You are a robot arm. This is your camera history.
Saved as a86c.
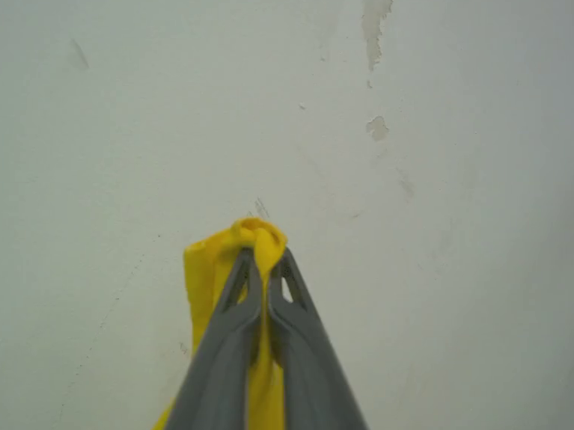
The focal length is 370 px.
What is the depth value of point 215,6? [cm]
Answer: 20.8 centimeters
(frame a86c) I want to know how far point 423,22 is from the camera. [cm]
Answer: 26.1 centimeters
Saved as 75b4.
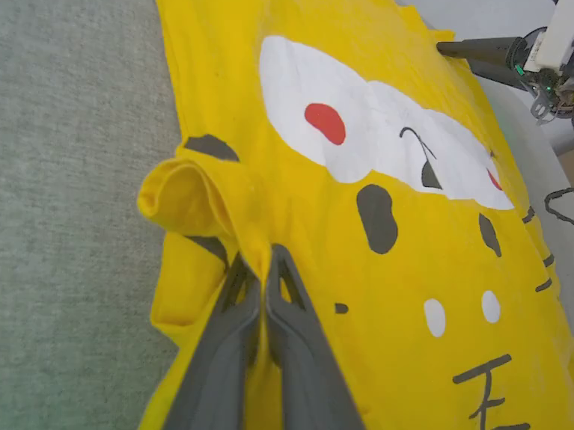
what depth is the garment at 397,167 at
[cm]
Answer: 20.0 centimeters
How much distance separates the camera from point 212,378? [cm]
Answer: 6.5 centimeters
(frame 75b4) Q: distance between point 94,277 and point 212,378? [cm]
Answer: 5.7 centimeters
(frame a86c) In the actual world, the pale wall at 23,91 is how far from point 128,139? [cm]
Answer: 5.4 centimeters
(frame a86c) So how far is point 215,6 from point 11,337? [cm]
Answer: 20.6 centimeters
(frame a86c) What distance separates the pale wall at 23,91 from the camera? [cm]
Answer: 17.7 centimeters
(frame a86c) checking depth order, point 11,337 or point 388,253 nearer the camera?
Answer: point 11,337
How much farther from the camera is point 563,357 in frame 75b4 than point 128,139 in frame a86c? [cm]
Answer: 5.9 centimeters
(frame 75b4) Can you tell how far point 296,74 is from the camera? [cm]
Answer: 17.6 centimeters
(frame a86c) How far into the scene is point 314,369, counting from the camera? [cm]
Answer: 6.7 centimeters
